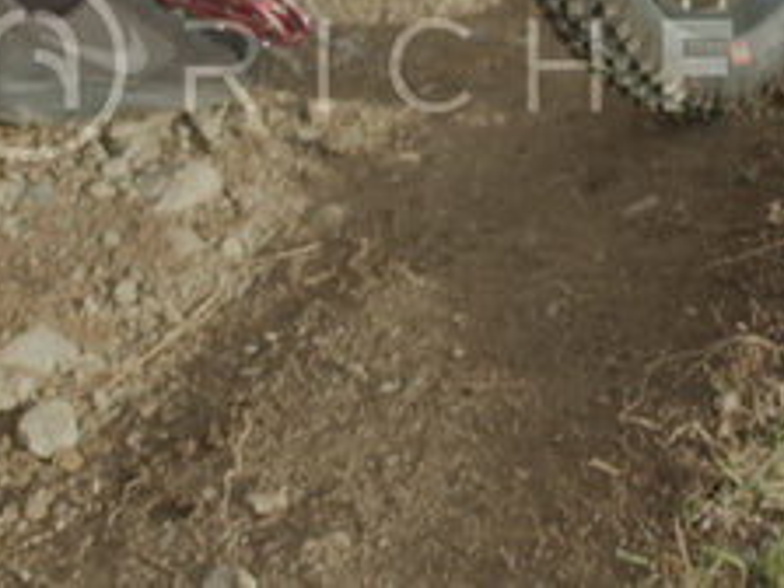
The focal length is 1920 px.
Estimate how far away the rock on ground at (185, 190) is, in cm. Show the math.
Endpoints: (154, 208), (223, 176)
Physical size ≈ 10.4 cm
Apparent size = √((223 − 154)² + (208 − 176)²) = 76 px
Distance = focal length × physical size / apparent size = 1920 × 10.4 / 76 = 262.7 cm
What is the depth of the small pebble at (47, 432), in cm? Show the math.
Endpoints: (15, 428), (79, 428)
Physical size ≈ 7.6 cm
Apparent size = 79 − 15 = 64 px
Distance = focal length × physical size / apparent size = 1920 × 7.6 / 64 = 228.0 cm
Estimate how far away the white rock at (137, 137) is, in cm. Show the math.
Endpoints: (106, 142), (170, 134)
Physical size ≈ 8.9 cm
Apparent size = √((170 − 106)² + (142 − 134)²) = 64 px
Distance = focal length × physical size / apparent size = 1920 × 8.9 / 64 = 267.0 cm
